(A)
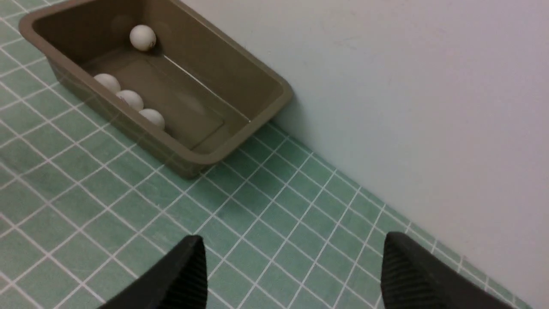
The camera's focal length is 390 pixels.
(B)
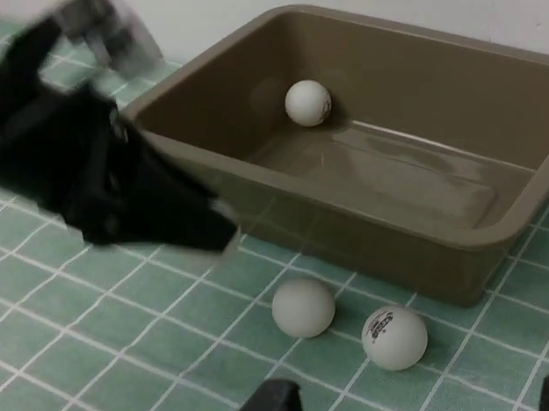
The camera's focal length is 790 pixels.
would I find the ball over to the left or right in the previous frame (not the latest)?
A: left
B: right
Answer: A: left
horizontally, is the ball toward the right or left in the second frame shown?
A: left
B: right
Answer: B: right
